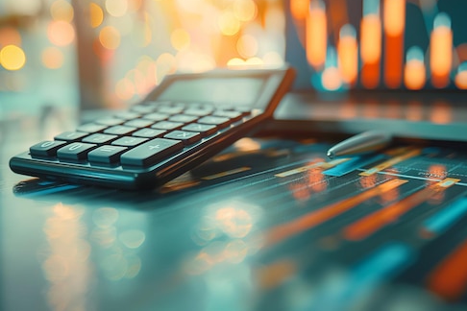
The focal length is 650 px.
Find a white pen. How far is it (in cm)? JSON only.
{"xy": [360, 144], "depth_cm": 34.9}
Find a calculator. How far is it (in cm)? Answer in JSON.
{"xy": [161, 130], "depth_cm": 31.0}
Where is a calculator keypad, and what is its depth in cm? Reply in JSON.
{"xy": [139, 134], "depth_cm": 30.4}
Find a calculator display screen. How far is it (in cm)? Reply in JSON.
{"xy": [215, 90], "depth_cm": 40.2}
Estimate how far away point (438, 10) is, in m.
0.41
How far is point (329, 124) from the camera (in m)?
0.40
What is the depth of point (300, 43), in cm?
47.0
